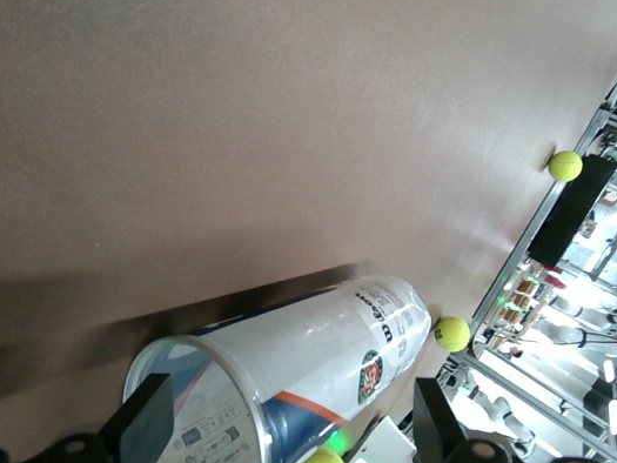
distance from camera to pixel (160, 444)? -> roughly 143 millimetres
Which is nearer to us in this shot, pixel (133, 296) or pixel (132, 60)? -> pixel (132, 60)
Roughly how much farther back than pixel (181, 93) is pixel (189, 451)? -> roughly 51 millimetres
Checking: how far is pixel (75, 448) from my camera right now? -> roughly 108 millimetres
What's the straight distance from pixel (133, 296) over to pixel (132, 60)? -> roughly 86 millimetres
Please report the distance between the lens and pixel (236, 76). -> roughly 155 millimetres
